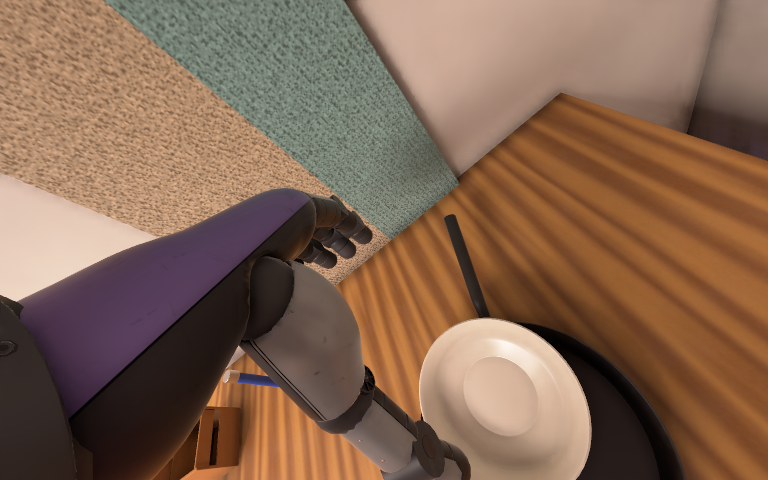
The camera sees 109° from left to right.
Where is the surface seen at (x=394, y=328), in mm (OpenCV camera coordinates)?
(20, 172, 533)

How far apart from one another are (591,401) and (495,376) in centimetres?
10.6

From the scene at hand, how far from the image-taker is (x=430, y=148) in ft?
1.725

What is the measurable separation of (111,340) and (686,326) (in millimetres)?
486

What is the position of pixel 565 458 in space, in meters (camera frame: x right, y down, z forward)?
(0.196, 0.236, 0.295)

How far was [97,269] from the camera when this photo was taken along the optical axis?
0.084 m

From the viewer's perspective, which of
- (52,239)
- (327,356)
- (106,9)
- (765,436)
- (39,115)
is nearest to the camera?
(327,356)

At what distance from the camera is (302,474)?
50.2cm

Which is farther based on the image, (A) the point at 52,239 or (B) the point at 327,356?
(A) the point at 52,239

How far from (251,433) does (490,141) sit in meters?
0.839

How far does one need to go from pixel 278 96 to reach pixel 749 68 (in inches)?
38.19

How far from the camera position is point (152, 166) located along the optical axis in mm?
392

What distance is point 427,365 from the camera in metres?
0.382

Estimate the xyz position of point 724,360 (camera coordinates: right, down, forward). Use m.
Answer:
(0.355, 0.126, 0.286)

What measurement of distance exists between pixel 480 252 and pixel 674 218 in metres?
0.256

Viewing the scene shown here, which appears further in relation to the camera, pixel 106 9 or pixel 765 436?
pixel 106 9

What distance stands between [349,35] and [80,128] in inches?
14.15

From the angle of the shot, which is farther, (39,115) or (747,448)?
(39,115)

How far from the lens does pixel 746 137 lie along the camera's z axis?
683mm

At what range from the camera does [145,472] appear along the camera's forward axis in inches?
3.04

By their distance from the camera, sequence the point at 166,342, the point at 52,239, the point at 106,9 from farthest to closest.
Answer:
the point at 52,239, the point at 106,9, the point at 166,342

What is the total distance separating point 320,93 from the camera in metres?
0.403

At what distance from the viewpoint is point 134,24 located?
0.985 ft
